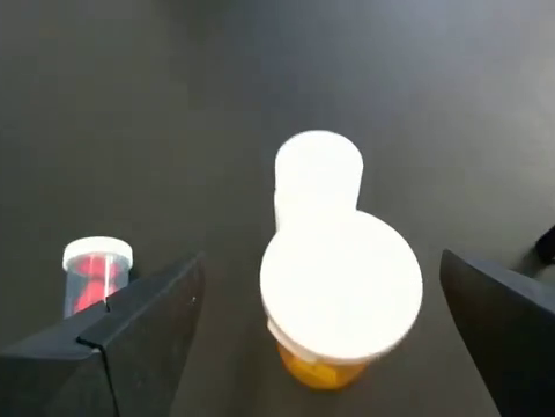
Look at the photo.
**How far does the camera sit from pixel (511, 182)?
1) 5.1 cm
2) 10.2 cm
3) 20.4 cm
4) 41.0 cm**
3)

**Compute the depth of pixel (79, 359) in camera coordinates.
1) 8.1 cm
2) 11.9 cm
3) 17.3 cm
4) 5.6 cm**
4)

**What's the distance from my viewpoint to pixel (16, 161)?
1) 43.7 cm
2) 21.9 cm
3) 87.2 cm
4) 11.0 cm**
2)

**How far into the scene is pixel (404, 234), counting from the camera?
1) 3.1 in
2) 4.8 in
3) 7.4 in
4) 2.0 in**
3)

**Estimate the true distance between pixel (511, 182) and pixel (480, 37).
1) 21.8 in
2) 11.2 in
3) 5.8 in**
3)

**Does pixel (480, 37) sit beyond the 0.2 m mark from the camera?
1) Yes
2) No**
1)

